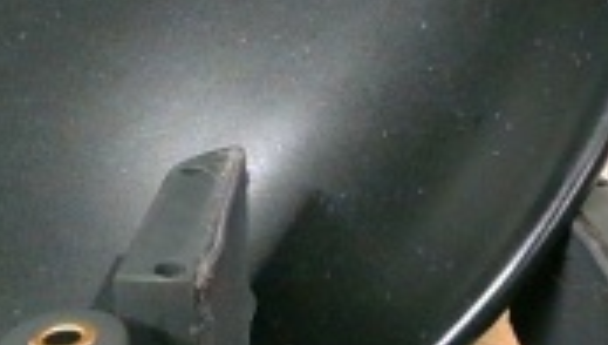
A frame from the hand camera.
Question: what is distance of the spot at pixel <332, 322> to the camera
Answer in millimeters.
Answer: 91 mm

Question: Depth-wise, the spot at pixel <571, 29> or the spot at pixel <107, 51>: which comes first?
Answer: The spot at pixel <571, 29>

Question: Is the spot at pixel <114, 36> at a shallower depth than the spot at pixel <539, 61>? Yes or no?
Answer: No

Question: When you look at this photo, can you tell me which of the two, the spot at pixel <528, 160> or the spot at pixel <173, 47>, is positioned farther away from the camera that took it?
Answer: The spot at pixel <173, 47>

